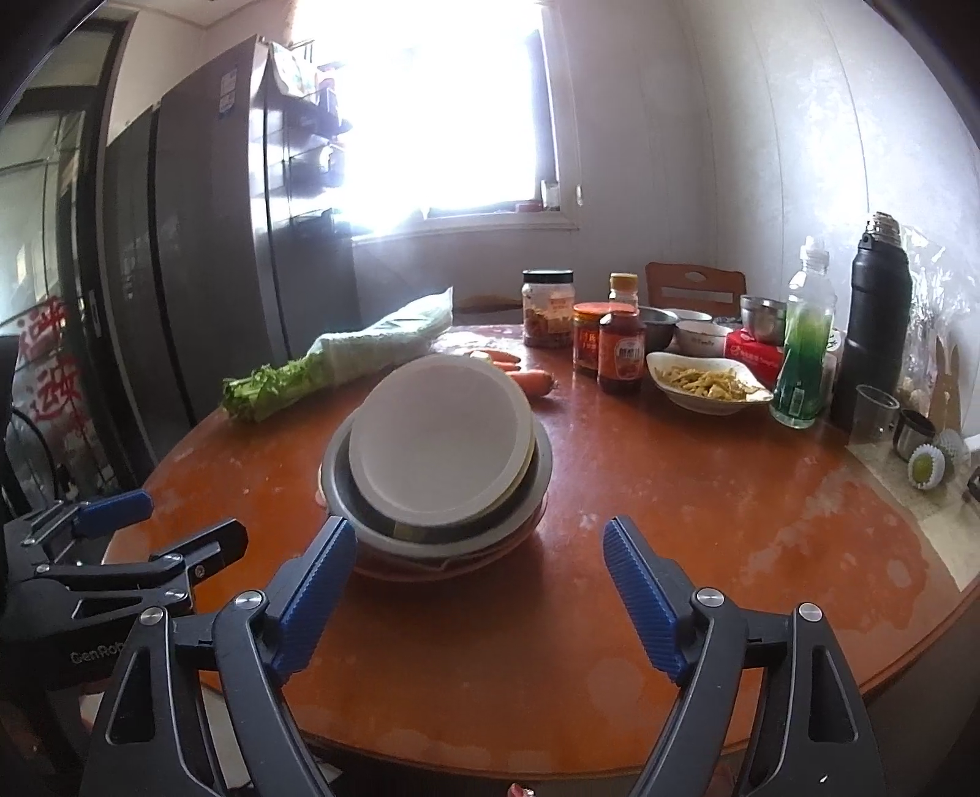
Is a small rightward camera yaw a good way to centre the green bottle at column 794, row 405? Yes.
Which side of the image centre is crowded by the large steel bowl at column 764, row 316, left or right? Right.
To bring the green bottle at column 794, row 405 horizontally closer to the sauce bottle at column 620, row 327, is moving it rightward in the image the wrong way? Yes.
